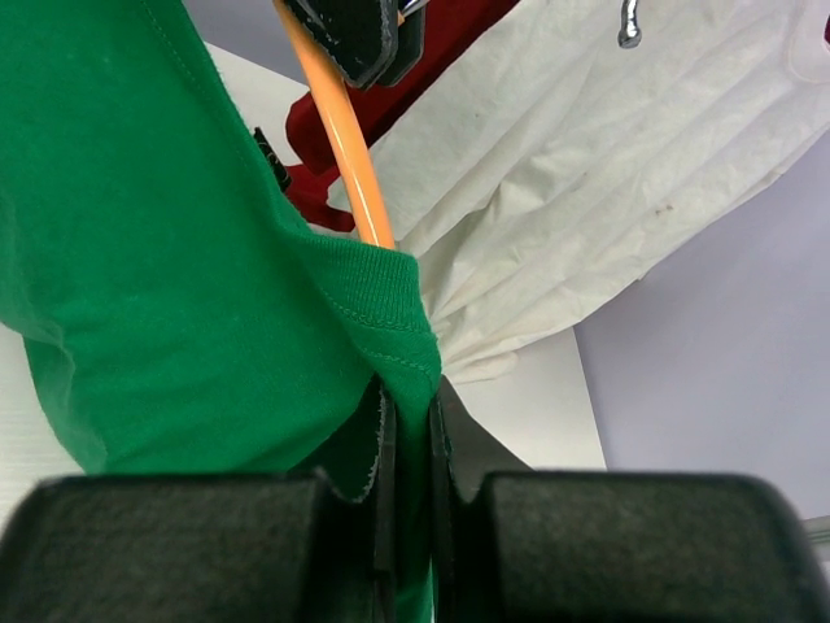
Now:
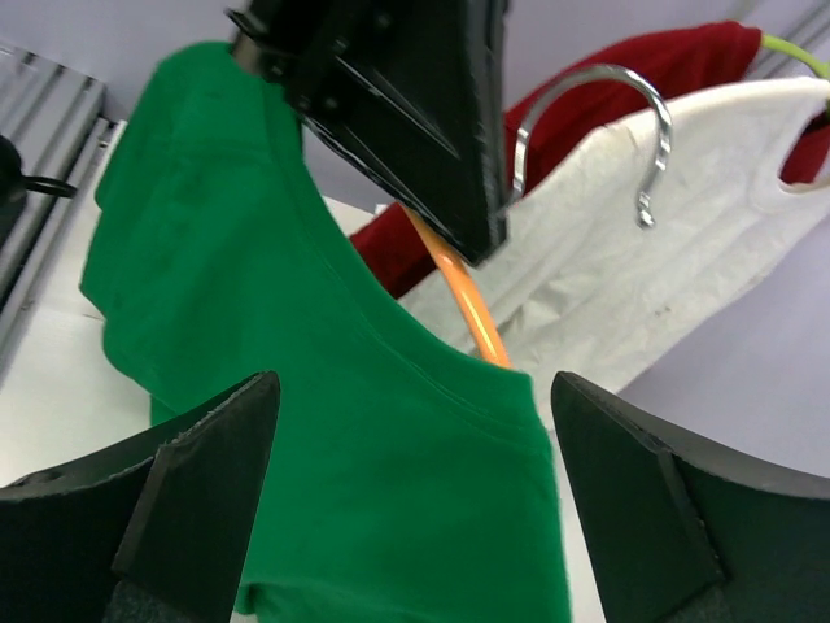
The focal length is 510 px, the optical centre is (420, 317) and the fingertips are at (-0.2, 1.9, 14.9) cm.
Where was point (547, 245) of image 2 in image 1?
[529, 95]
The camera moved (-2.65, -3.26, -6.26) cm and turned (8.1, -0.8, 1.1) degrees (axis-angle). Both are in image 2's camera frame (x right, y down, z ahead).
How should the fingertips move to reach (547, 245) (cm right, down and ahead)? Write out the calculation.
Same point in image 1: (529, 95)
Lens distortion: small
Without the rotation = (529, 95) rotated by (-8.1, 0.8, -1.1) degrees = (528, 174)
Disparity in y = 174 - 245 = -71 px
Pixels from centre = 174 - 317 = -143 px
Depth = (focal length · move down - pixels from centre · move ahead) / disparity = (510 · (-3.26) - (-143) · (-6.26)) / (-71) = (-1662.6 - 895.18) / (-71) = -2557.78 / (-71) = 36.0 cm
Right of the camera = (x - centre x) · depth / focal length = (547 - 420) · 36.0 / 510 = 9.0 cm
Down from the camera = (y - centre y) · depth / focal length = (245 - 317) · 36.0 / 510 = -5.1 cm
From the fingertips = (right, down, depth) - fingertips = (9.0, -5.1, 36.0) - (-0.2, 1.9, 14.9) = (9.2, -7.0, 21.1) cm
Between the fingers? no
